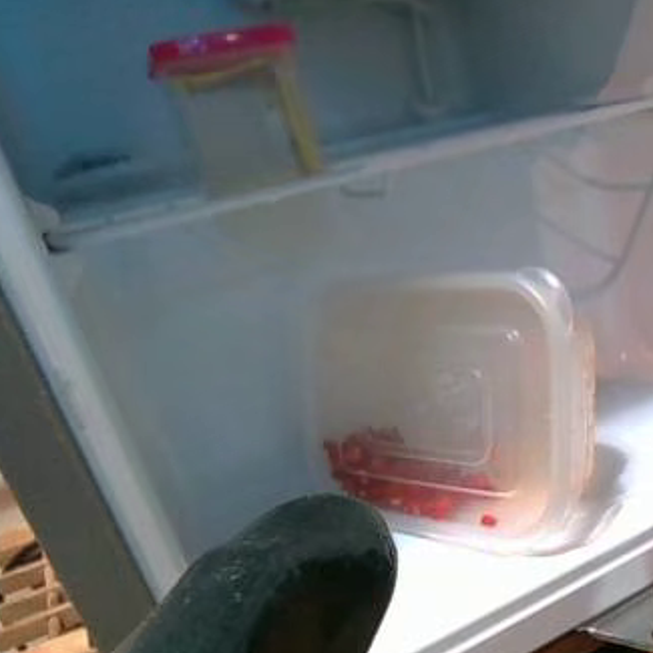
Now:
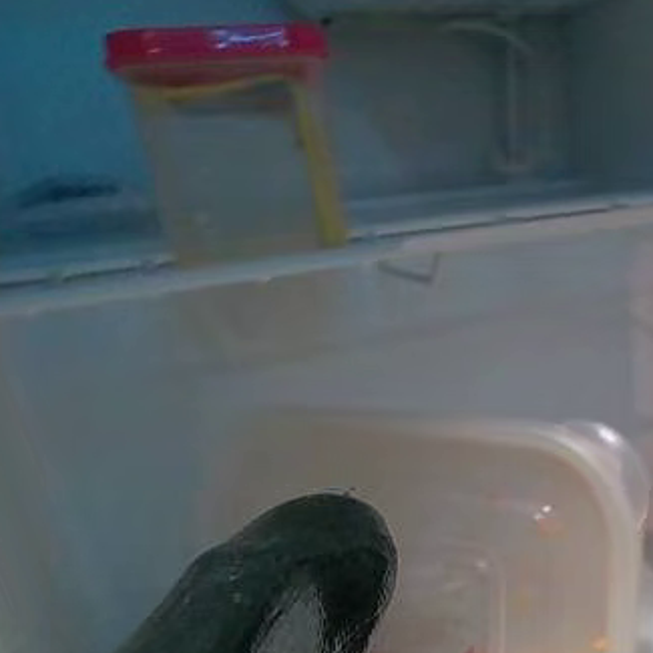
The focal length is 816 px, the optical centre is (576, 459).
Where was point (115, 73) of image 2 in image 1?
[158, 72]
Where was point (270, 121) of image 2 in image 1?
[261, 92]
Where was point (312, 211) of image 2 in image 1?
[297, 152]
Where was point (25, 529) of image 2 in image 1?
[117, 409]
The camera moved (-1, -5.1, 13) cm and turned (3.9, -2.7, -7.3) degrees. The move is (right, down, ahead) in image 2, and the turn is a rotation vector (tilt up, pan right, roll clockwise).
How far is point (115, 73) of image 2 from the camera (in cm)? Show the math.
In image 1: (158, 72)
Lens distortion: too large to triangulate
Depth by eye ≈ 22.1 cm
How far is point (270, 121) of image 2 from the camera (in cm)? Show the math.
In image 1: (261, 92)
Lens distortion: small
With the camera's turn undone = (261, 92) rotated by (-3.9, 2.7, 7.3) degrees = (356, 129)
Shift in x = 356 − 270 = 86 px
Pixels from centre = 356 − 576 = -220 px
Depth = (focal length × move right − pixels from centre × move ahead) ÷ shift = (816 × (-1) − (-220) × 13) ÷ 86 = (-816 − (-2860)) ÷ 86 = 2044 ÷ 86 = 23.8 cm
